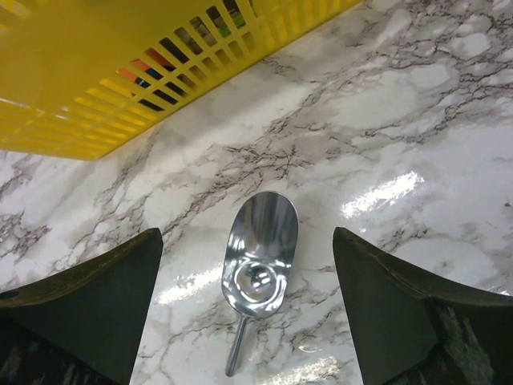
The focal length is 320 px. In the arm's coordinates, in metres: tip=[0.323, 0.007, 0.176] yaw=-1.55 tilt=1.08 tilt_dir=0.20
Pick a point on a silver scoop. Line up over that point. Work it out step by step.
Silver scoop: pixel (262, 240)
Spot straight below the gripper: (295, 241)
Offset right in the picture ≈ -0.029 m
Offset up in the picture ≈ 0.003 m
Picture right, in the arm's axes = (cos(yaw), sin(yaw)) = (cos(-1.55), sin(-1.55)) = (0.021, -1.000)
Picture up, in the arm's axes = (-sin(yaw), cos(yaw)) = (1.000, 0.021)
Move = offset right * picture right + offset up * picture up = -0.029 * (0.021, -1.000) + 0.003 * (1.000, 0.021) = (0.002, 0.029) m
New position = tip + move = (0.323, 0.007) + (0.002, 0.029) = (0.325, 0.036) m
Length of the move = sqrt(0.002^2 + 0.029^2) = 0.029 m
Lined up before the move (within 0.02 m)? 0.029 >= 0.02, so no
